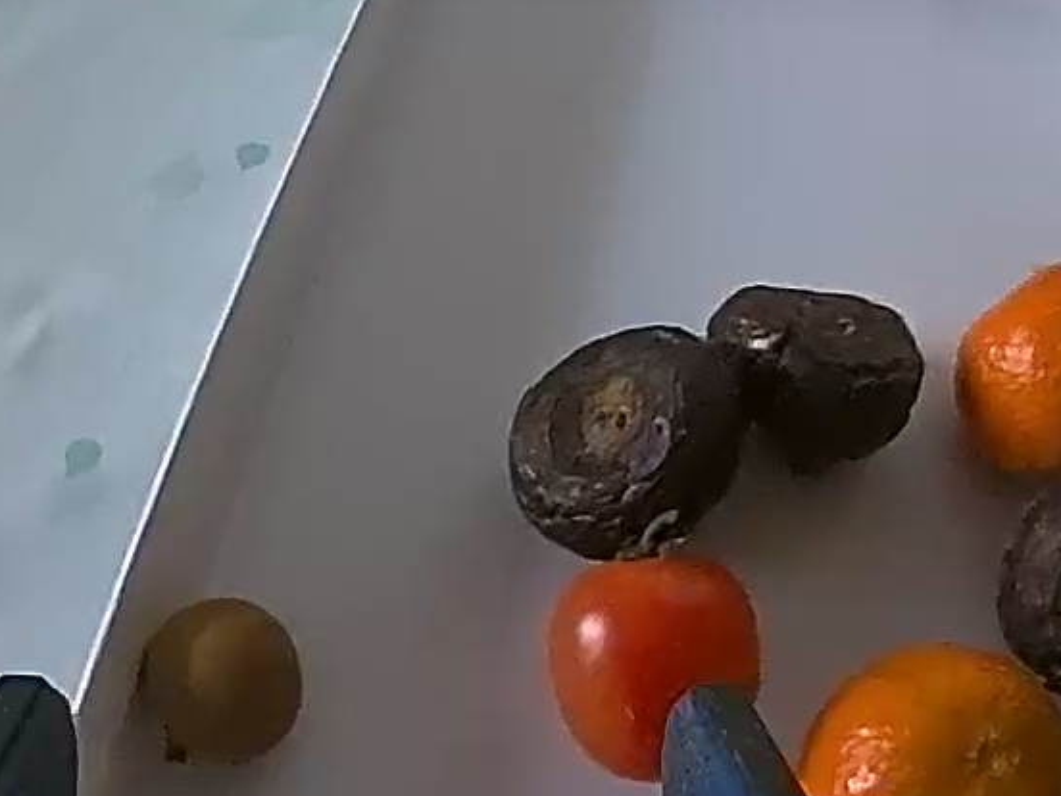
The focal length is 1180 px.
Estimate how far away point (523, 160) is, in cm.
25.2
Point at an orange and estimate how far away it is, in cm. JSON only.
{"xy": [940, 768], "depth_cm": 14.2}
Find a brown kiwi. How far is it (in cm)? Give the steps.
Position in the image: (222, 673)
Edge pixels: (216, 598), (216, 768)
Size in pixels = 768 - 598 = 170 px
Actual size ≈ 2.6 cm
Depth = focal length * actual size / size in pixels = 1180 * 2.6 / 170 = 18.0 cm
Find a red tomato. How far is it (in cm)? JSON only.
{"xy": [648, 658], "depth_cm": 15.9}
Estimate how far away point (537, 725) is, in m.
0.184
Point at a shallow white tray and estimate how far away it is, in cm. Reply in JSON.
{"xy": [742, 91], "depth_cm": 26.2}
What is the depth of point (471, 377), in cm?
22.1
